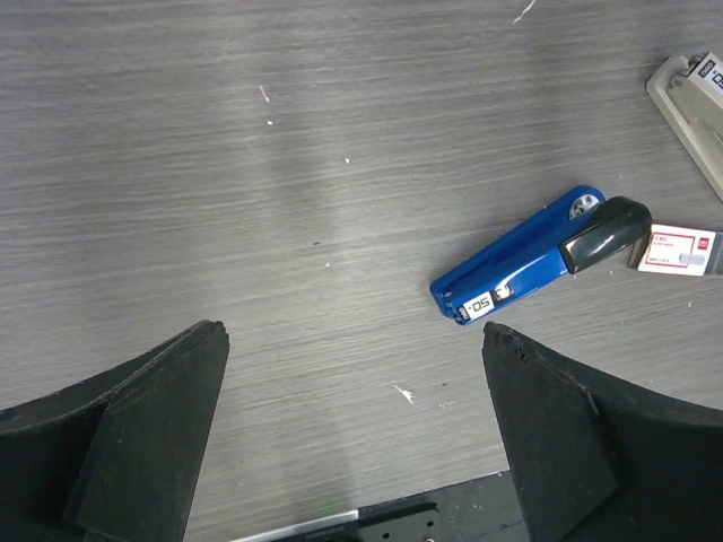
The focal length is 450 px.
Does the beige stapler seen at (686, 87) appear on the right-hand side relative to the gripper? Answer: yes
What's the sideways correction so the jaws line up with the blue stapler seen at (583, 228) (mm)? Roughly is fine. Number only. Use signs: + is right. Answer: +151
How far should the end effector advance along its axis to be level with the beige stapler seen at (686, 87) (mm)? Roughly is fine. Number only. Answer: 216
How far in the gripper's pointing direction does the blue stapler seen at (583, 228) lie beyond the fingertips (mm)? Roughly is fine. Number only. Answer: 127
